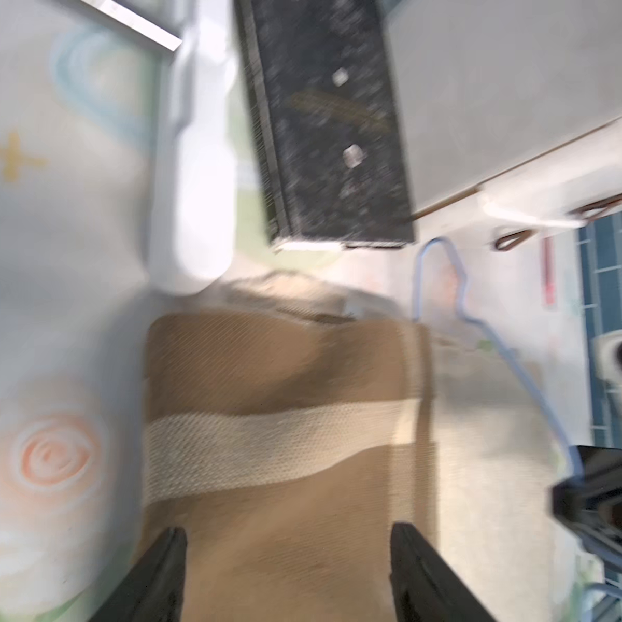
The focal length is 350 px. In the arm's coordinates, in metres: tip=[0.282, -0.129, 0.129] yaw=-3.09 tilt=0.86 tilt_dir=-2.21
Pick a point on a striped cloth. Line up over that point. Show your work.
Striped cloth: pixel (291, 446)
Going straight down, the gripper lands at: (195, 481)
Error right in the image ≈ 0.049 m
Error up in the image ≈ 0.010 m
Image right, in the arm's axes = (cos(yaw), sin(yaw)) = (cos(-3.09), sin(-3.09)) = (-0.999, -0.052)
Image up, in the arm's axes = (-sin(yaw), cos(yaw)) = (0.052, -0.999)
Move = error right * image right + error up * image up = 0.049 * (-0.999, -0.052) + 0.010 * (0.052, -0.999) = (-0.048, -0.013) m
Goal = tip + move = (0.282, -0.129) + (-0.048, -0.013) = (0.234, -0.142) m
Length of the move = sqrt((-0.048)^2 + (-0.013)^2) = 0.050 m
Lined up before the move (within 0.02 m)? 0.050 >= 0.02, so no
